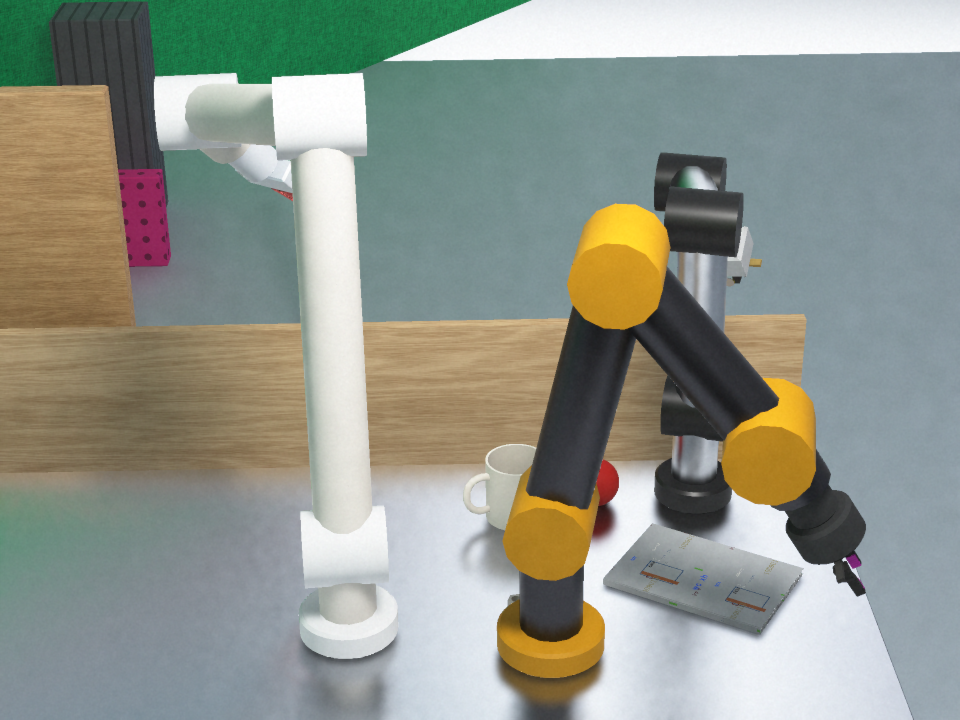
Prompt: From the camera, how far is the book at (x=704, y=577)? (Unit: meters) Leave out the unit.
Response: 2.16

Prompt: Give me the depth of the surface at (x=681, y=583). (Unit: meters) Leave out the unit.
Response: 2.15

Prompt: What's the distance from my viewpoint to the surface at (x=839, y=550)? (Unit: meters) Leave out the unit.
Response: 1.87

Prompt: What is the Euclidean distance between the surface at (x=362, y=538) and the book at (x=704, y=577)? (Unit: meters) Leave out the unit.
Response: 0.46

Prompt: The surface at (x=66, y=601) — depth? (Unit: meters) Leave out the unit.
Response: 2.14

